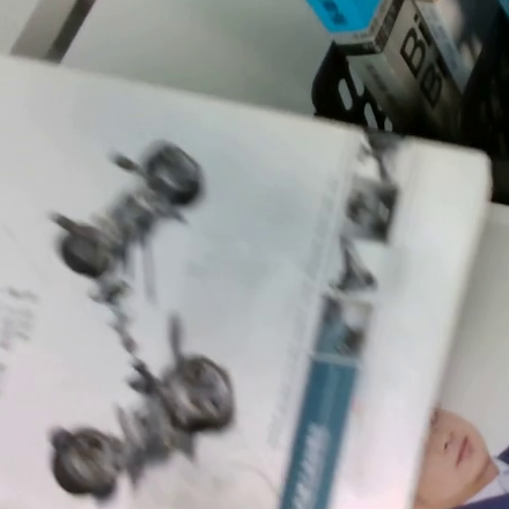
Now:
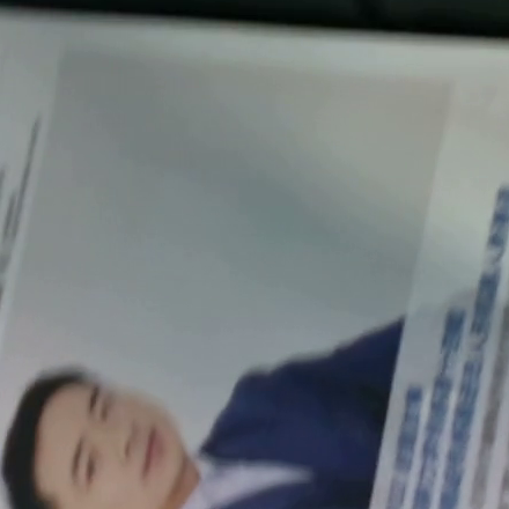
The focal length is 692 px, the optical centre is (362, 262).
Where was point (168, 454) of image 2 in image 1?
[475, 454]
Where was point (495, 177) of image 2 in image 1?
out of view
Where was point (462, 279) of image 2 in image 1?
out of view
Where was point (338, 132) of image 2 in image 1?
out of view
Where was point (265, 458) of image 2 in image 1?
out of view
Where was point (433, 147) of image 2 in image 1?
out of view
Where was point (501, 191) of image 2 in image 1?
out of view
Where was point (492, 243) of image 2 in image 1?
out of view
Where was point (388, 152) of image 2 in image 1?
out of view
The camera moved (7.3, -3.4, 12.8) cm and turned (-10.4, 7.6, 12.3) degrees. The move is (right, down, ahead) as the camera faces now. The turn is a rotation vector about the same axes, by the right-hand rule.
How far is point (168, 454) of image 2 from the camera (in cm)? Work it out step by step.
Match in image 1: (475, 454)
Lens distortion: small
With the camera's turn undone = (475, 454) rotated by (10.4, -7.6, -12.3) degrees = (404, 305)
Shift in x = 404 - 168 = 236 px
Pixels from centre = 404 - 362 = 42 px
Depth = (focal length · move right - pixels from centre · move ahead) / shift = (692 · 7.3 - 42 · 12.8) / 236 = (5051.6 - 537.6) / 236 = 4514 / 236 = 19.1 cm
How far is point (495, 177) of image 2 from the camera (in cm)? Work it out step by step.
Match in image 1: out of view, so can't triangulate
Depth ≈ 16.9 cm
